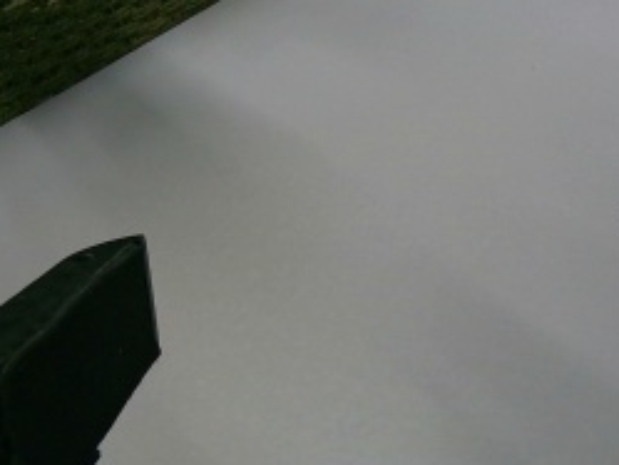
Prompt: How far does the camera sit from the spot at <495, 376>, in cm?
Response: 18.7

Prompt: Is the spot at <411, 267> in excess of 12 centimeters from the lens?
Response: yep

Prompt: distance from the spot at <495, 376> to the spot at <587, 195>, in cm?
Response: 9.5

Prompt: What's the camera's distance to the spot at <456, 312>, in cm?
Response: 20.9

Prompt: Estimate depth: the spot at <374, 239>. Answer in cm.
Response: 24.5

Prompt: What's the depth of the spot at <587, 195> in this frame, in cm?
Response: 22.4

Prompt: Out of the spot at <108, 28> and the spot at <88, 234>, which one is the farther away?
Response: spot at <108, 28>

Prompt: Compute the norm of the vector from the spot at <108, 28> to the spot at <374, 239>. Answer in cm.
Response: 30.7

